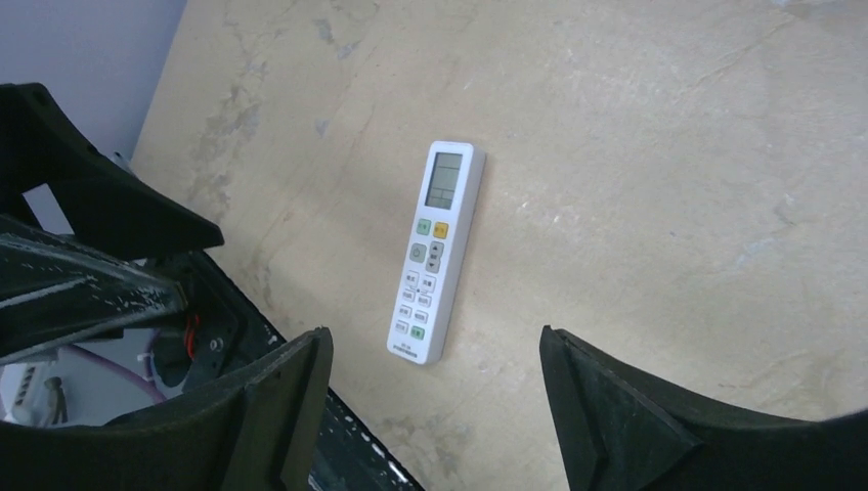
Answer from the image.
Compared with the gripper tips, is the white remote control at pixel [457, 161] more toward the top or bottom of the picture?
top

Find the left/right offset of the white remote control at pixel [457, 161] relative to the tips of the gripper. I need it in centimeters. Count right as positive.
1.2

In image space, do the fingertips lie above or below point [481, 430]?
above

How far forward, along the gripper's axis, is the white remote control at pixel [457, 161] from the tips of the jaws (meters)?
0.161

